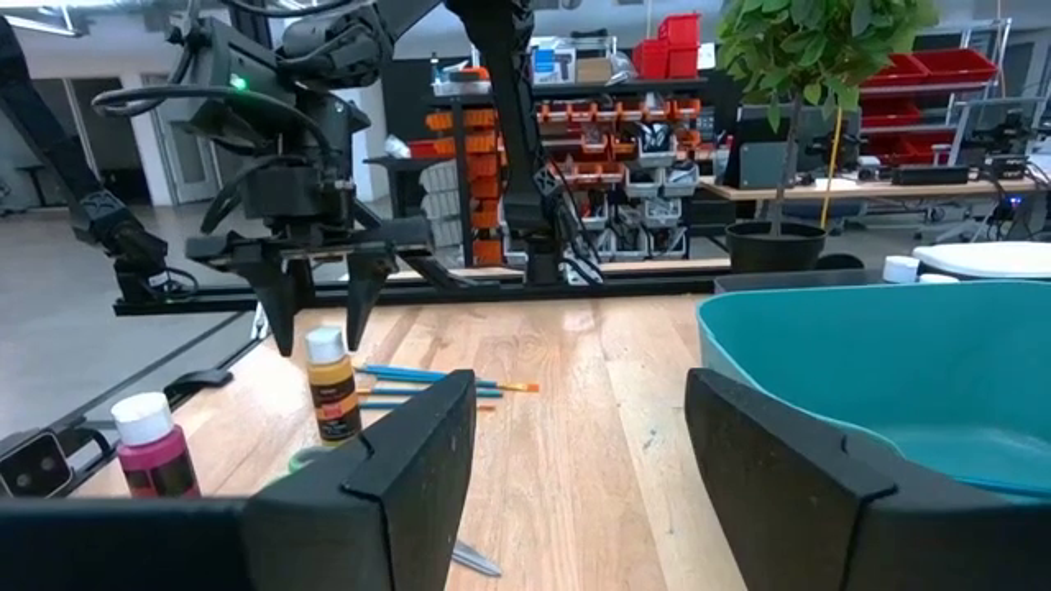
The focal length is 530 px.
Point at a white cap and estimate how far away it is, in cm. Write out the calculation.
Position in the image: (140, 412)
Edges: (136, 396), (151, 442)
Span in the image = √((151 - 136)² + (442 - 396)²) = 48 px
Physical span ≈ 2.5 cm
Depth = focal length × physical span / span in the image = 530 × 2.5 / 48 = 27.6 cm
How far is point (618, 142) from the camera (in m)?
2.243
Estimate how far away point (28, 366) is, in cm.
258.1
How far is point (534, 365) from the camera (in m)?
0.556
